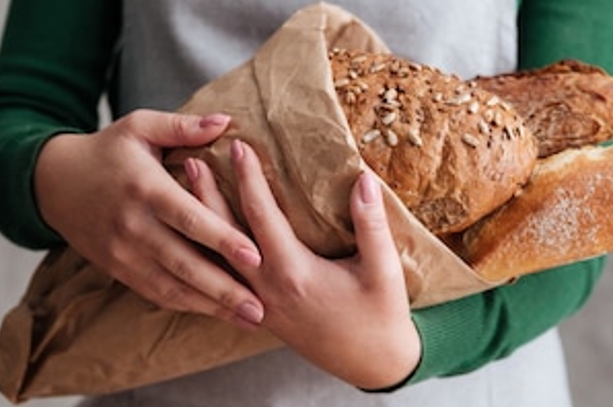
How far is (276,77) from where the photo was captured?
3.48 feet

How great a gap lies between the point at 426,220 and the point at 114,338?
0.31 m

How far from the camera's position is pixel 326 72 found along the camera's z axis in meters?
1.03

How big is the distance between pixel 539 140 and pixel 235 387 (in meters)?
0.40

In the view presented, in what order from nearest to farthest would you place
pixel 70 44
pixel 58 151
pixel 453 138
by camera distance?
pixel 453 138
pixel 58 151
pixel 70 44

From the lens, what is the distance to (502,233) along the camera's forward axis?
3.38ft

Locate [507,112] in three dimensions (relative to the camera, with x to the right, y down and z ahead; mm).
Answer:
(146, -67, 1017)

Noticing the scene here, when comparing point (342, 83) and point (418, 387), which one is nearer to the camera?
point (342, 83)

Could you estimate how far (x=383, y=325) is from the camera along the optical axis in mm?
1057

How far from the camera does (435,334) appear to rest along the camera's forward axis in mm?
1130

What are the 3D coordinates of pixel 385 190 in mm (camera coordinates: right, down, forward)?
(56, -9, 991)

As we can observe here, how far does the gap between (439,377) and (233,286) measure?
10.4 inches

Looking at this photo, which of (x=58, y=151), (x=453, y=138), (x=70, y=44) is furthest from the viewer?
(x=70, y=44)

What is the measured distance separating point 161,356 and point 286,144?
0.25m

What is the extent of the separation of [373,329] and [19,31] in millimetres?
534

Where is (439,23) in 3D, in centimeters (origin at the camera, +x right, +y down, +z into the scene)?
(12, -17, 132)

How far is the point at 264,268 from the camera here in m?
1.04

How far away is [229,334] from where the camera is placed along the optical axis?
1.16 metres

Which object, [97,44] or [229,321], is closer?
[229,321]

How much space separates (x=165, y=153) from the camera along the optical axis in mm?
1097

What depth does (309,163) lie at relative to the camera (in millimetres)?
1011

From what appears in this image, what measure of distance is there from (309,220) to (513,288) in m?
0.25

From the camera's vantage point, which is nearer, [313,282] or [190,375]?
[313,282]
